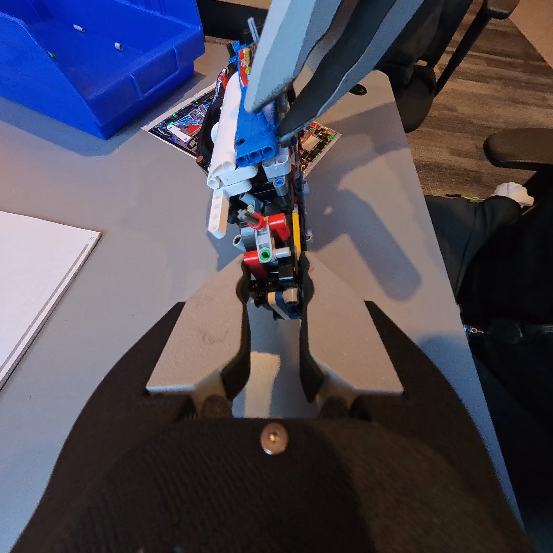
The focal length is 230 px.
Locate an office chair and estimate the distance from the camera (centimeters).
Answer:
(520, 146), 38.2 centimeters

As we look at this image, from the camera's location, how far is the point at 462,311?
0.354m

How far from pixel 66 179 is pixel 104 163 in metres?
0.041

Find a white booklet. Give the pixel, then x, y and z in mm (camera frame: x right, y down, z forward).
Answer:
(36,275), at (-198, -1, 191)

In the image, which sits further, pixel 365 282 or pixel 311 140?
pixel 311 140

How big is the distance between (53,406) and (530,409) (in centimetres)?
46.8

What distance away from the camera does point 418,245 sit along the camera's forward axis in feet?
0.819

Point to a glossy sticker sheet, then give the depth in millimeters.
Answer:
(185,131), 290 millimeters

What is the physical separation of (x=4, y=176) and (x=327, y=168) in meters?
0.343

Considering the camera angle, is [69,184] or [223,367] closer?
[223,367]

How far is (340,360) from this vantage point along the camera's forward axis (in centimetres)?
7.1

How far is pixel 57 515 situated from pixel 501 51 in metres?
3.779

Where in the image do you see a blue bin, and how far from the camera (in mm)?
[98, 68], 326 mm

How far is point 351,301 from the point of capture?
0.307 ft

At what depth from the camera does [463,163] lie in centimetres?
143.0

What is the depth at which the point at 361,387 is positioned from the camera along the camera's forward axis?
6.4 centimetres

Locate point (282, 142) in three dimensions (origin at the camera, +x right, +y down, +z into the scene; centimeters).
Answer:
(0.3, -7.7, 13.4)

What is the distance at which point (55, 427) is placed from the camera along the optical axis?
152 millimetres

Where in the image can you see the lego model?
[263,209]

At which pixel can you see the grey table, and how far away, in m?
[134,185], 0.246 m

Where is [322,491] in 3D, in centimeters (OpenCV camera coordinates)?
(0.8, 4.0, 4.3)

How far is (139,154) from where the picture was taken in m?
0.266
